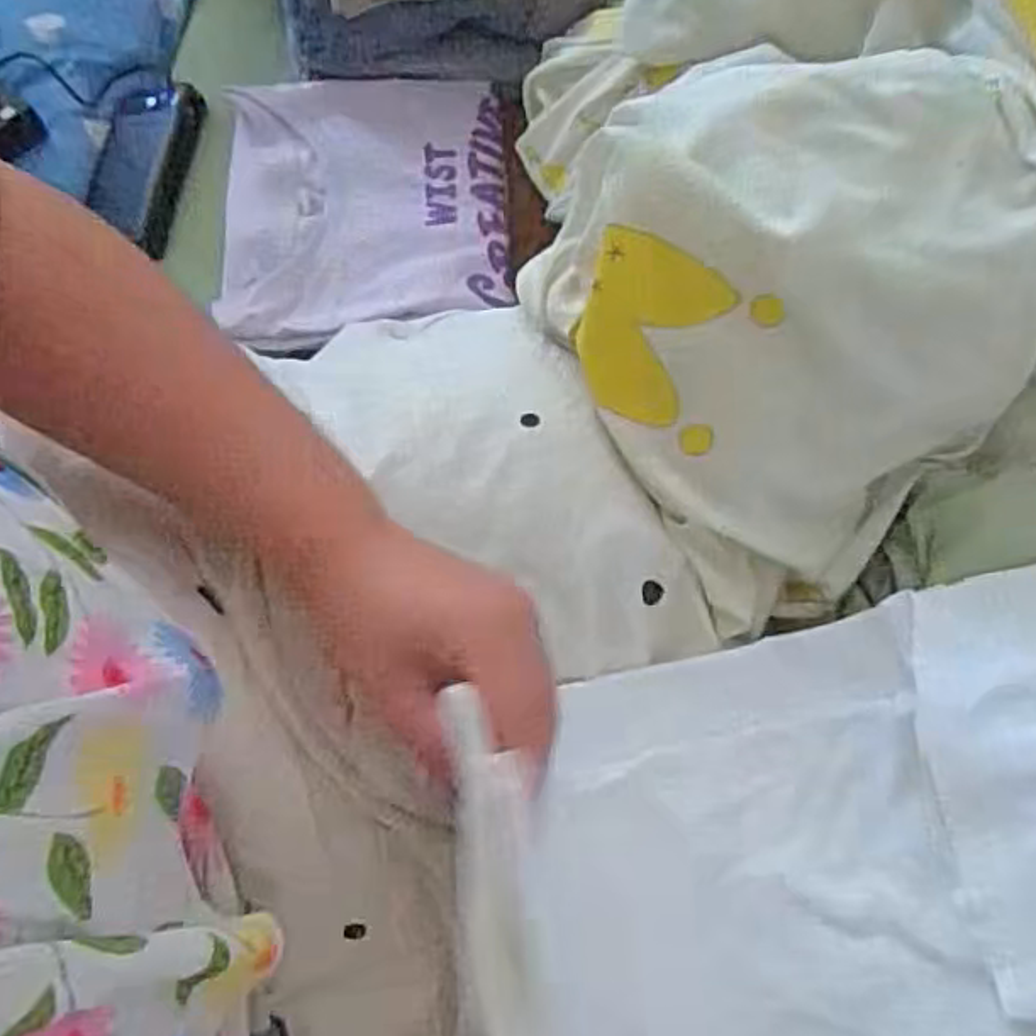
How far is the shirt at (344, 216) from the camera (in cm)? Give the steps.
Edge pixels: (222, 216), (507, 216)
True size ≈ 21.4 cm
Size in pixels = 507 - 222 = 285 px
Focal length ≈ 970 px
Depth = focal length * true size / size in pixels = 970 * 21.4 / 285 = 72.8 cm
